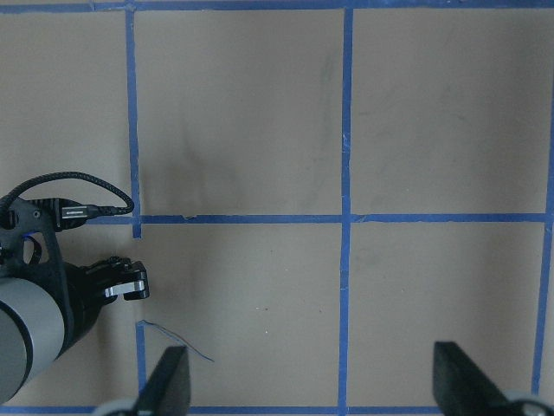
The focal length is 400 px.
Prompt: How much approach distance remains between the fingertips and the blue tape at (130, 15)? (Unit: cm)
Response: 30.7 centimetres forward.

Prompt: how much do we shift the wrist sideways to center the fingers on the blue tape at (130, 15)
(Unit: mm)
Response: About 179 millimetres to the left.

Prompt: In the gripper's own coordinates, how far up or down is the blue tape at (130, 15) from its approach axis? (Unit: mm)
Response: You'd move 241 millimetres up.

